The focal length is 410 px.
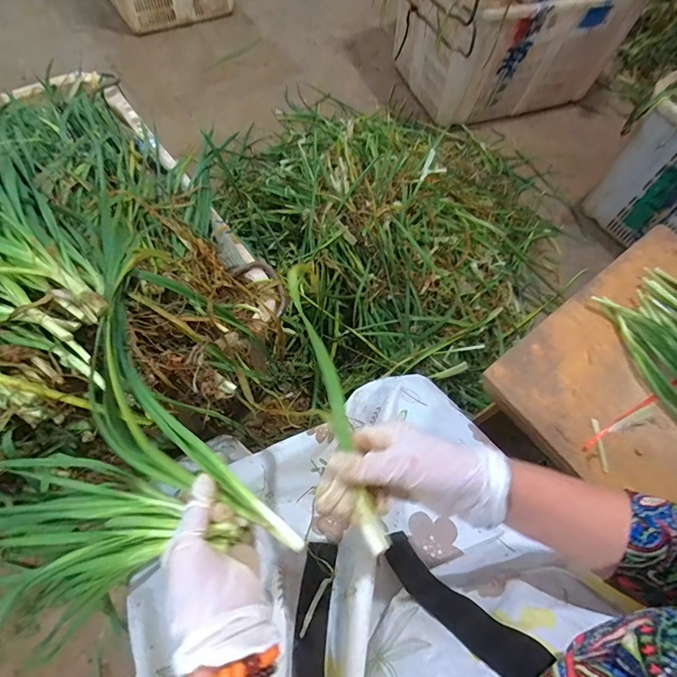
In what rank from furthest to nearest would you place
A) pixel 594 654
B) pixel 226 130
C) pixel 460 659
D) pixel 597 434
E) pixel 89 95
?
pixel 226 130 > pixel 89 95 > pixel 597 434 > pixel 460 659 > pixel 594 654

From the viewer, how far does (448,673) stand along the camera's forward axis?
276 millimetres

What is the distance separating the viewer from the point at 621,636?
20.9cm

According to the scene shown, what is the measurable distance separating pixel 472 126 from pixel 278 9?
2.805ft

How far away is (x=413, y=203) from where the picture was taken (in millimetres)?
880

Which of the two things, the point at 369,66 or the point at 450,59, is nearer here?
the point at 450,59

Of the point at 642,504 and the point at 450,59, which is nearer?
the point at 642,504

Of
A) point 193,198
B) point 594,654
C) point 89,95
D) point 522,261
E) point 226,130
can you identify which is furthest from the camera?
point 226,130

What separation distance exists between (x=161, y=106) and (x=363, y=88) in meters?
0.671

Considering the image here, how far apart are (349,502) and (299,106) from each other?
1.348m

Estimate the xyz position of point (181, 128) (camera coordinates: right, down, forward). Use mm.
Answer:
(-510, -681, 1343)

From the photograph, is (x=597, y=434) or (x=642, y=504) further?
(x=597, y=434)

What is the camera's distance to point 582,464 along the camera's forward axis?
0.470 metres

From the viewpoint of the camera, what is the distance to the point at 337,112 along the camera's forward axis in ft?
4.280

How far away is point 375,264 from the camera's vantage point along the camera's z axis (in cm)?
85.5

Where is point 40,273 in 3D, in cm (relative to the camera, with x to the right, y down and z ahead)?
(-29.0, -6.4, 40.2)

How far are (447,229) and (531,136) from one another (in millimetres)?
651

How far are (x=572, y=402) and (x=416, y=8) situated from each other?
1.164 meters

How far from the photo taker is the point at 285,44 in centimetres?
149.7

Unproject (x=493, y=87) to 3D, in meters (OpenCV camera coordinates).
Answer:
(0.440, -0.713, 1.174)

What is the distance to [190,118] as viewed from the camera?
129.6 centimetres

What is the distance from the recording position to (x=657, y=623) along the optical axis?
201mm

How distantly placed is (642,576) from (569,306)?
33.7 centimetres
